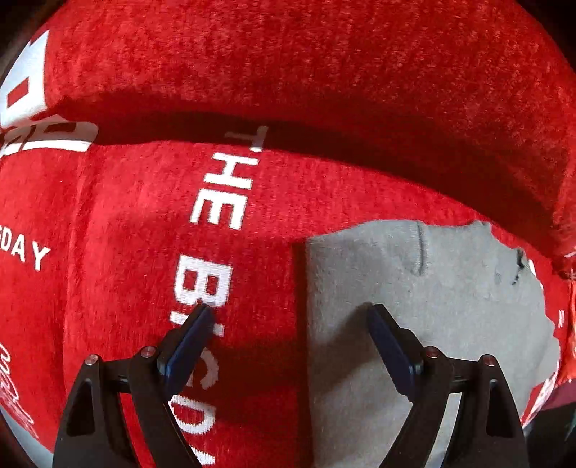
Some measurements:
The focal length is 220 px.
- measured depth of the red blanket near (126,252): 12.8 centimeters
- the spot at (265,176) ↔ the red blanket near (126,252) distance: 11.6 centimeters
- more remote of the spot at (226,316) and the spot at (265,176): The spot at (265,176)
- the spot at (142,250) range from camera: 13.1 centimeters
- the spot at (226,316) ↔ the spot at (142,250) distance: 7.5 centimeters
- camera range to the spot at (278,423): 11.9 centimeters
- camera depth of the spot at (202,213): 14.3 centimeters
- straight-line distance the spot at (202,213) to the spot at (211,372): 10.6 centimeters
